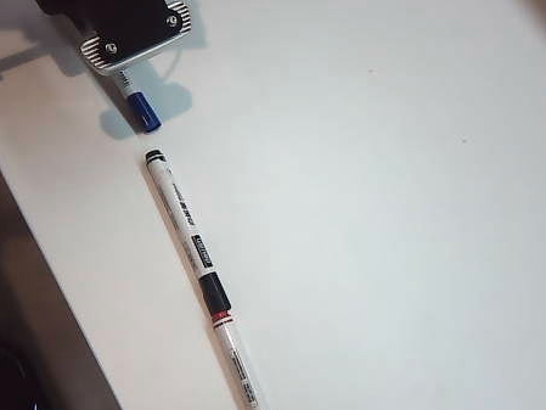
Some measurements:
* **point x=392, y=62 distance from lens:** 0.574 m
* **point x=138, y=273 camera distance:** 0.426 m
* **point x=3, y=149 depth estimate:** 0.438 m
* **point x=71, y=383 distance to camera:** 1.101 m
